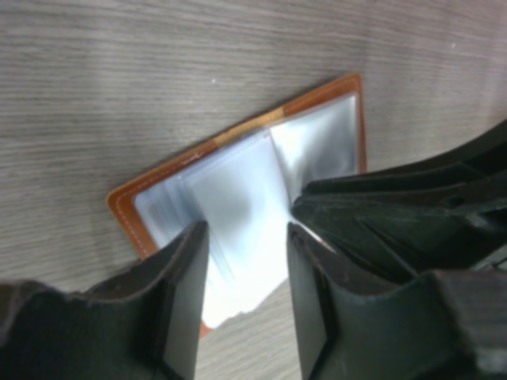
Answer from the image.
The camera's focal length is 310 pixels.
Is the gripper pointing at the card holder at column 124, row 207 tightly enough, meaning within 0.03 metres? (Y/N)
N.
